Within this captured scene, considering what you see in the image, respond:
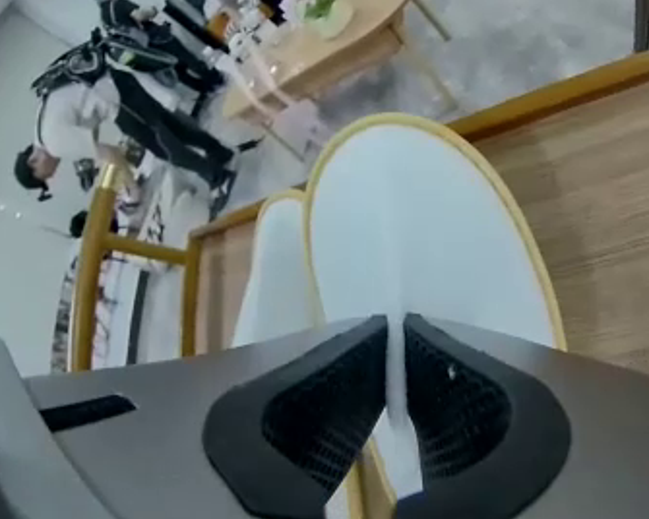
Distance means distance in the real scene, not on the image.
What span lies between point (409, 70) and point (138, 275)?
9.428 ft

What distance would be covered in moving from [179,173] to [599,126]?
2.328 metres

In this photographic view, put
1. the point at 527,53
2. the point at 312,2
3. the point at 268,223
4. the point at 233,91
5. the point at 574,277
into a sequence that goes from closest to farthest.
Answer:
the point at 574,277, the point at 268,223, the point at 312,2, the point at 527,53, the point at 233,91

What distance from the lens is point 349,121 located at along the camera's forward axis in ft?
4.154

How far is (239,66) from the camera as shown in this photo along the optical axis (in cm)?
90.0

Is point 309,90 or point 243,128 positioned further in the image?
point 243,128

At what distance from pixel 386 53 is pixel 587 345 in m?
0.878

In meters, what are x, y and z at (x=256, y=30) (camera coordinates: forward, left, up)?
(0.936, 0.318, 0.869)

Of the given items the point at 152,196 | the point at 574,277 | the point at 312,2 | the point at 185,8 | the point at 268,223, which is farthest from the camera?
the point at 185,8

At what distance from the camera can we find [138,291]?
2732 mm

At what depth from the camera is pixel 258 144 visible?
72.52 inches

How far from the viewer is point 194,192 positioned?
6.625 feet

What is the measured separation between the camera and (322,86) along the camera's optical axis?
2.829 ft

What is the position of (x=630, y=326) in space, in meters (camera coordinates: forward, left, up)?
(0.089, -0.129, -0.041)

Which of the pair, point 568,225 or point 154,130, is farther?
point 154,130

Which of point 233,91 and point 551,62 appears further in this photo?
point 233,91

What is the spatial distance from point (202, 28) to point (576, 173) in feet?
12.121

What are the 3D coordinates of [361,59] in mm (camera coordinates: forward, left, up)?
(726, -87, 587)

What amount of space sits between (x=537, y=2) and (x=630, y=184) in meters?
1.317

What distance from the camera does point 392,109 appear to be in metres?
1.094

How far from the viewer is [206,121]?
9.291 feet

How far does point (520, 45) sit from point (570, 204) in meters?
1.118

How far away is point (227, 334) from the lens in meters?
0.312
